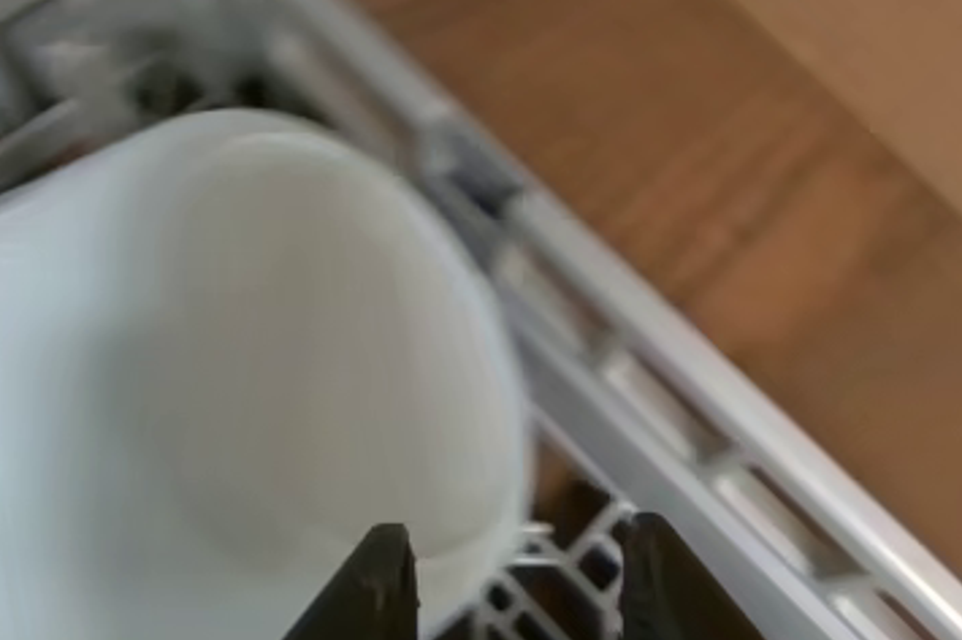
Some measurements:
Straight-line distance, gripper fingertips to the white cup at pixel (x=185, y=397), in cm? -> Around 8.1 centimeters.
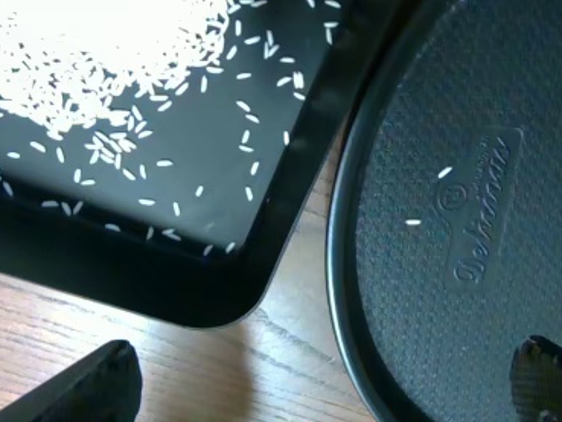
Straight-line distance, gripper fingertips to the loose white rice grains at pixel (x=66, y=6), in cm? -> Around 17.1 centimeters.
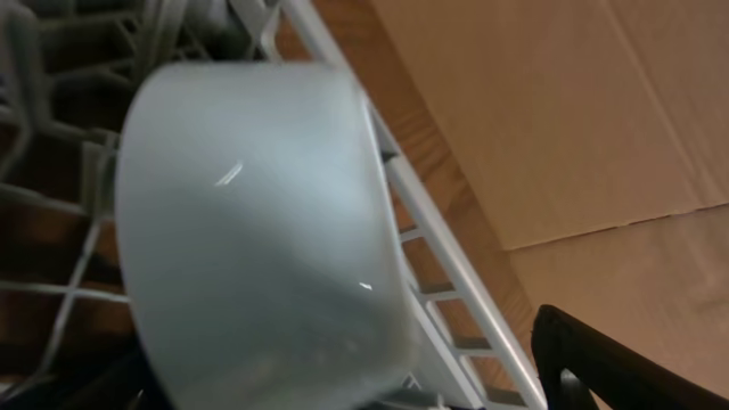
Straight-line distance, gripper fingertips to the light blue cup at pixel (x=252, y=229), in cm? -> Around 4.3 centimeters.
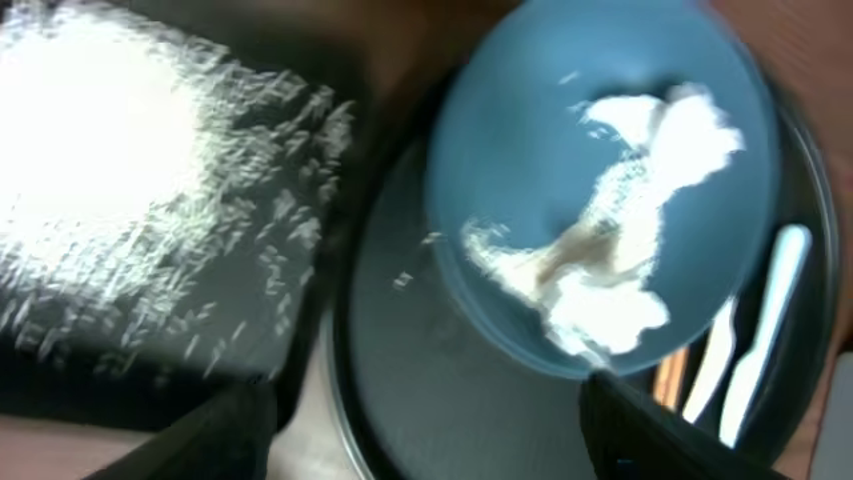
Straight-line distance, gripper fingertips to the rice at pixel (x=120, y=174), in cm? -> Around 19.5 centimeters.
